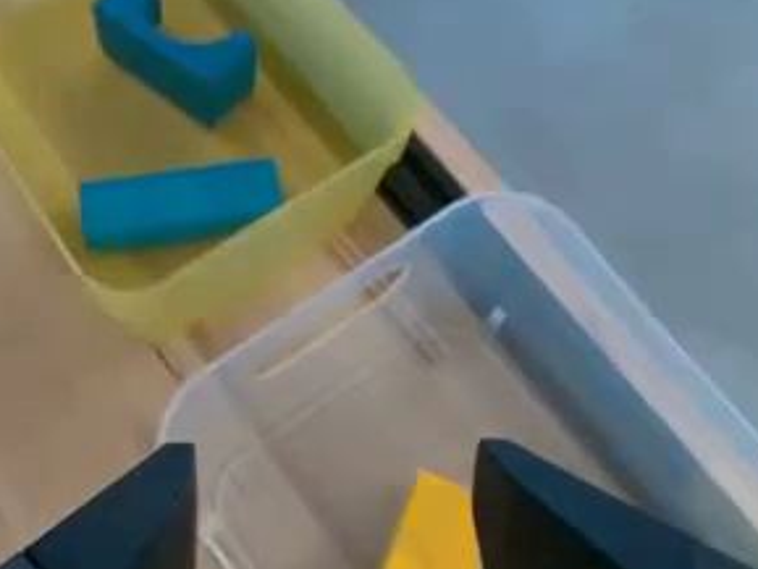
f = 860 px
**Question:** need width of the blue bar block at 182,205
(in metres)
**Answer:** 0.028 metres

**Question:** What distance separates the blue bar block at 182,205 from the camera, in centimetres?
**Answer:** 32.4 centimetres

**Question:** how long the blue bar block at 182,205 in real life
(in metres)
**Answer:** 0.075 metres

